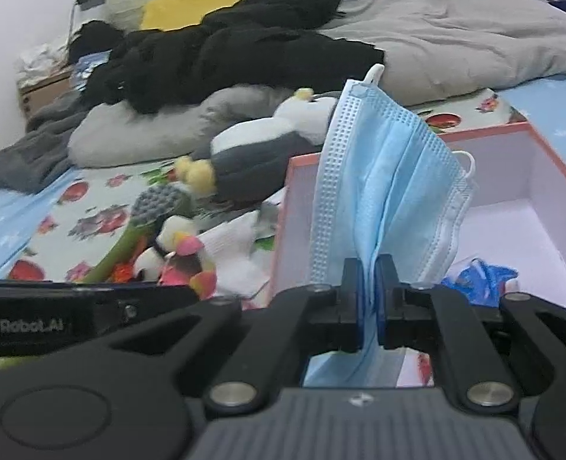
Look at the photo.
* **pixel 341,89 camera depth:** 76.9 cm
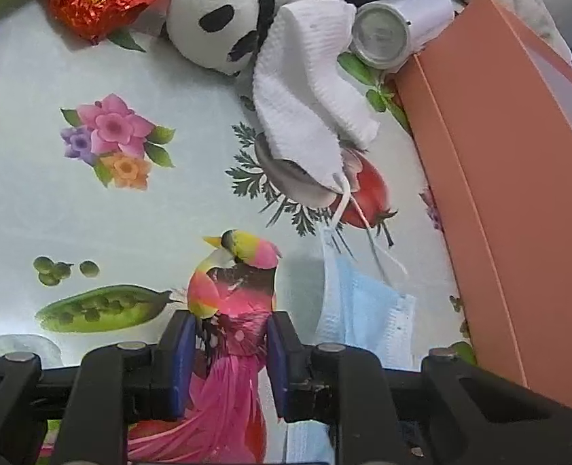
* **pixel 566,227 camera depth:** 27.6 cm
